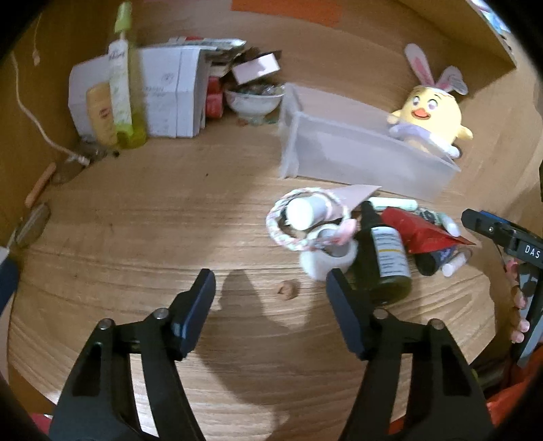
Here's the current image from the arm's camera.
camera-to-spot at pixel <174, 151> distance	0.24m.
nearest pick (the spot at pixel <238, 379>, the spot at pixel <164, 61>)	The spot at pixel <238, 379>.
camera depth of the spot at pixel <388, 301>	0.13m.
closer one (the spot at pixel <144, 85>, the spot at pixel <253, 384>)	The spot at pixel <253, 384>.
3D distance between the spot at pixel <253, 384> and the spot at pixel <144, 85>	0.34m.
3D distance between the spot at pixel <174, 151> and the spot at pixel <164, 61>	0.13m.
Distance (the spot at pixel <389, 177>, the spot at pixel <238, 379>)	0.26m.
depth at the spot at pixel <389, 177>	0.23m.
